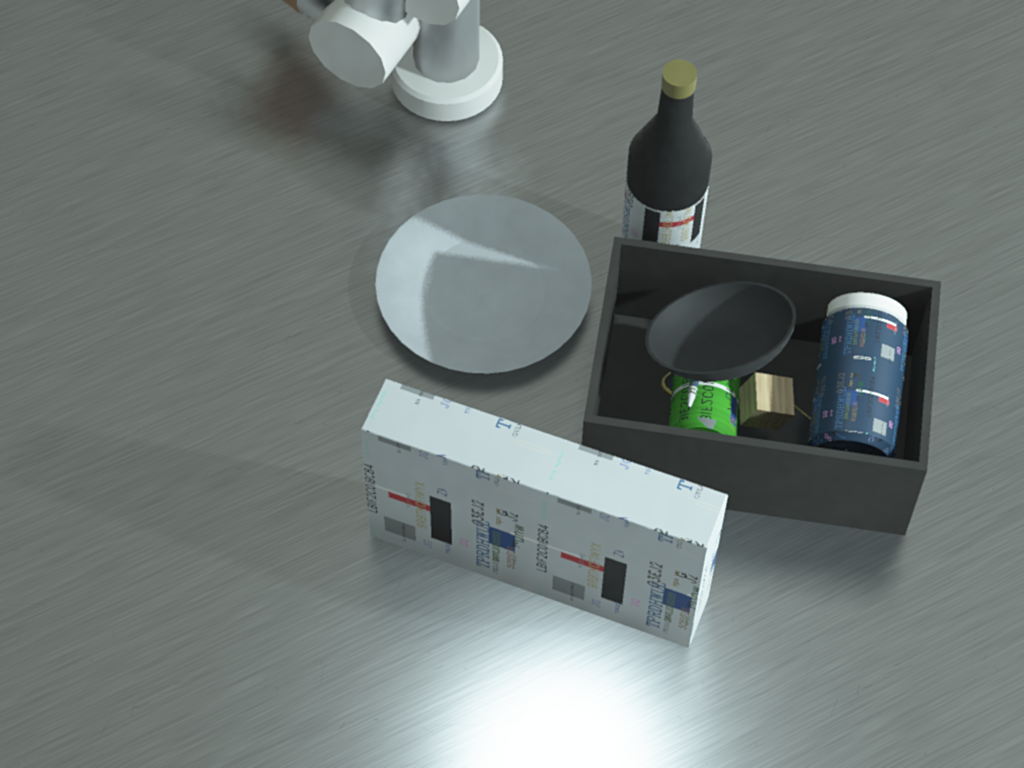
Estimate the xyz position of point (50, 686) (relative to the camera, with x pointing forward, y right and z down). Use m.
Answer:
(1.963, -0.401, 0.263)

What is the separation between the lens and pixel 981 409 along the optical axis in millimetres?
2121

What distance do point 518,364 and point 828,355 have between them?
0.977ft

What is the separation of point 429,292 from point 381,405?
30.6cm

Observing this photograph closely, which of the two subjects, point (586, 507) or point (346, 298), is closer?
point (586, 507)

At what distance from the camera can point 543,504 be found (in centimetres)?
186.9

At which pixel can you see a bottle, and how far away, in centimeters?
[668,167], 200.9 centimeters

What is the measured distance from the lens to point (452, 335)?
2.152 meters

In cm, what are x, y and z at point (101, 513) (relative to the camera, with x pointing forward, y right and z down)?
(205.2, -37.3, 11.8)

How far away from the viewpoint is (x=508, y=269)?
2.193 meters

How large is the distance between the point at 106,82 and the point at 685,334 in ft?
2.237

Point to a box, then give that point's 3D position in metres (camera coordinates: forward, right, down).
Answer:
(540, 512), at (1.883, 0.024, 0.107)

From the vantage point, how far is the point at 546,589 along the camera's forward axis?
6.556 feet

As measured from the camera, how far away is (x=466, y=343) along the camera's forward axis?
2145 mm

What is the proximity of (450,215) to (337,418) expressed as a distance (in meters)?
0.247

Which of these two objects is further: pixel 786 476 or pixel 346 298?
pixel 346 298

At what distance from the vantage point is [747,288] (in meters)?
2.058

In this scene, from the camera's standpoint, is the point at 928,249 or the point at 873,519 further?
the point at 928,249

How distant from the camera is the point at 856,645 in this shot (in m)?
1.992
